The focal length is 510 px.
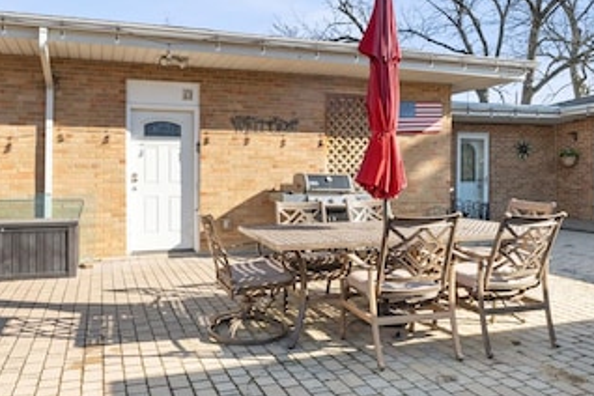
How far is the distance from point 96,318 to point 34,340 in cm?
62

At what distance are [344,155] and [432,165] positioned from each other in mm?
1576

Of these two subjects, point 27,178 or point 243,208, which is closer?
point 27,178

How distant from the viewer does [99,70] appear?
22.7 feet

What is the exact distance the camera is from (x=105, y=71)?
695 centimetres

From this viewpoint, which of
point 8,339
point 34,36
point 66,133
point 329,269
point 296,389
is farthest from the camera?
point 66,133

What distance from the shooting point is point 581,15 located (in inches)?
758

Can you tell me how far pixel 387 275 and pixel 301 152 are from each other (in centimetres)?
468

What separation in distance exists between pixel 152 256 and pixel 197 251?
2.36ft

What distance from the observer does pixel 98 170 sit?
22.8 ft

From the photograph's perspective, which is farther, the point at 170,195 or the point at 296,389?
the point at 170,195

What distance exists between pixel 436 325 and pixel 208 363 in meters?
1.93

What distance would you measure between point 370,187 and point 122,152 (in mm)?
4382

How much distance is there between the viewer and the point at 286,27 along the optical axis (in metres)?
20.3

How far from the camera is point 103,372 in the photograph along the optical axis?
3009 mm

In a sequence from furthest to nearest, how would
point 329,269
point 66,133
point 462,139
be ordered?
point 462,139, point 66,133, point 329,269

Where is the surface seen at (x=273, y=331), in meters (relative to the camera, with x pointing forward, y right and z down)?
(3.86, -0.19, 1.02)

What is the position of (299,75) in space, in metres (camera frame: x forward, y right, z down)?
(8.12, 0.01, -1.94)

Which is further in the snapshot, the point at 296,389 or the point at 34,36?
the point at 34,36

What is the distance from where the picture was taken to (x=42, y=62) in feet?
21.0

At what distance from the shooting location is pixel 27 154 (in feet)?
21.7

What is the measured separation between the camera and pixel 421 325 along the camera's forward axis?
4.19m

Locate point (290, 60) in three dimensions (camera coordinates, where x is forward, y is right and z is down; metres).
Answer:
(7.11, -0.12, -1.91)
